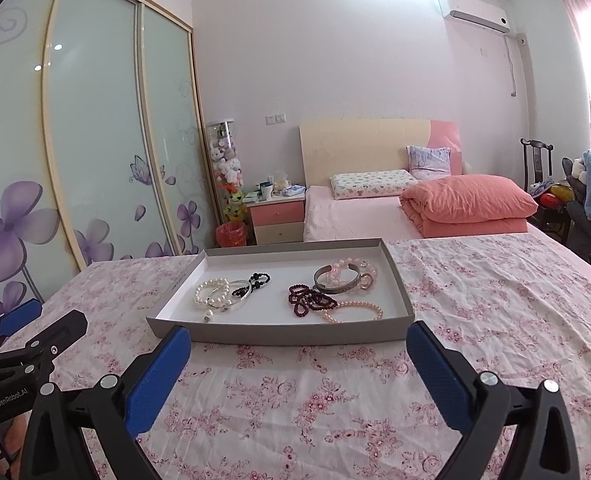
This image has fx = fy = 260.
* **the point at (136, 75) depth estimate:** 118.3 cm
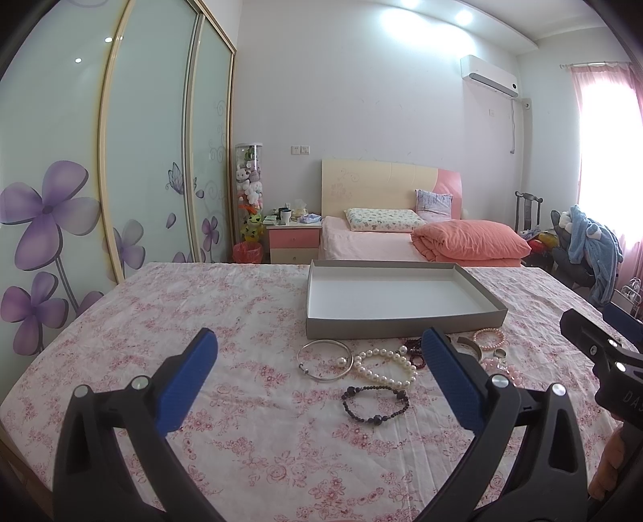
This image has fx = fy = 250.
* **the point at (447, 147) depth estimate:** 216.9 cm
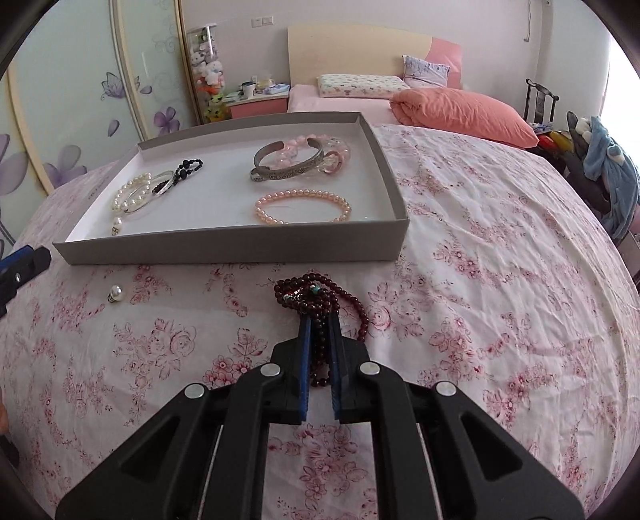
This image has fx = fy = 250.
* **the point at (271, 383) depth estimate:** 6.7 cm
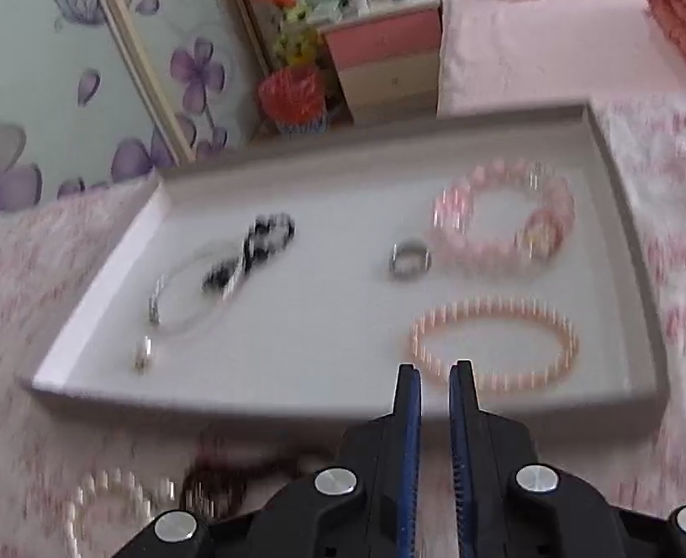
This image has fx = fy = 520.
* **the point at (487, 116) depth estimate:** 30.0 cm
